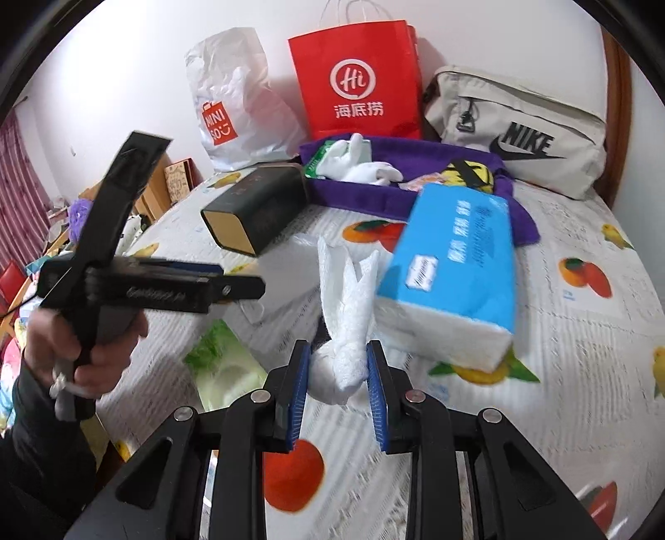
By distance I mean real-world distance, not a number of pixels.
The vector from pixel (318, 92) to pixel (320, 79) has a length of 3.0 centimetres.
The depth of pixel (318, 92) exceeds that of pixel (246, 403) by 33.1 centimetres.
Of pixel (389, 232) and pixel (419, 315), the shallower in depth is pixel (419, 315).
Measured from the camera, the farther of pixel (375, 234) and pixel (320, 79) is pixel (320, 79).
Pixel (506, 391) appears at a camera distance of 13.8 centimetres.
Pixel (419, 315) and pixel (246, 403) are 10.4 centimetres apart.
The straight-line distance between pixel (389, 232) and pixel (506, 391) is 19.9 centimetres.
